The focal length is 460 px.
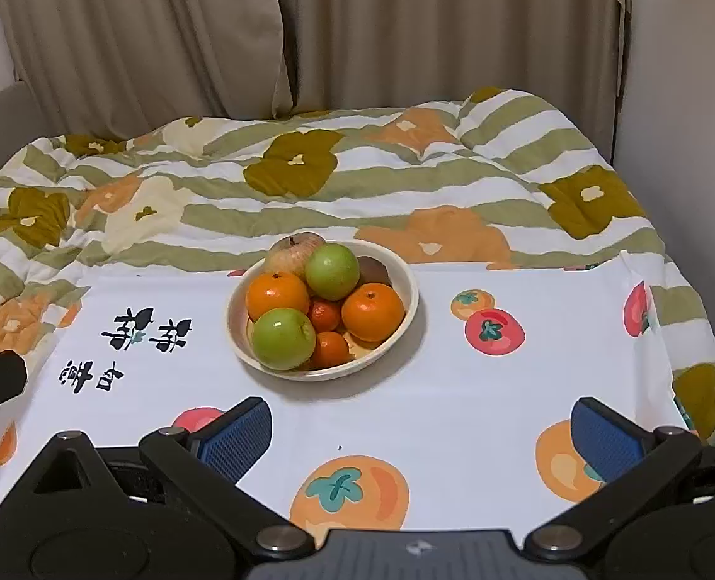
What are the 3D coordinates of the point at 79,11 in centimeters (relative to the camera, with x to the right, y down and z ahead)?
(-101.0, -95.6, 120.9)

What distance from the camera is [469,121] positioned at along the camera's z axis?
3.941 ft

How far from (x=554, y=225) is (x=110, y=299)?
0.765 m

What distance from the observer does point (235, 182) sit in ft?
3.679

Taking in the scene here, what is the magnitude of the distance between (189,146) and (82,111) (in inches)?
24.01

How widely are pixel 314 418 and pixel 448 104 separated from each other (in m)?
1.181

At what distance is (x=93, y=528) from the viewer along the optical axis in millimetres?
54

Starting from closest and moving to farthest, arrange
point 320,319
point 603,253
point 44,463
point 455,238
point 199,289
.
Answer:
1. point 44,463
2. point 320,319
3. point 199,289
4. point 603,253
5. point 455,238

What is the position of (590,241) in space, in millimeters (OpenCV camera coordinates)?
(423, -89, 781)

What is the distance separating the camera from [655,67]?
38.65 inches

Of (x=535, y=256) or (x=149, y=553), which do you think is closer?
(x=149, y=553)

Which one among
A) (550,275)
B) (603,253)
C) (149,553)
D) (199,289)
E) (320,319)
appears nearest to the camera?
(149,553)

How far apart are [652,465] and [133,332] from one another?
1.806ft

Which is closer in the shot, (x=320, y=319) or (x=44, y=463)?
(x=44, y=463)

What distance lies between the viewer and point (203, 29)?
4.044 feet

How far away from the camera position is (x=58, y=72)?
1368mm

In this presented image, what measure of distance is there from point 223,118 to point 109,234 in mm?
532

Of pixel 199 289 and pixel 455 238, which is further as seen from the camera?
pixel 455 238

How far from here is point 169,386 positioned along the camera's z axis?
44.7 cm

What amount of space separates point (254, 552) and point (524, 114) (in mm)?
1204

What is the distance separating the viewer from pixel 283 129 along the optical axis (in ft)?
4.046

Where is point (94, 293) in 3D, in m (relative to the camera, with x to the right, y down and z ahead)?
(-0.372, 0.005, 0.588)

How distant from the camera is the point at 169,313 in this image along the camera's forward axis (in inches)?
21.03
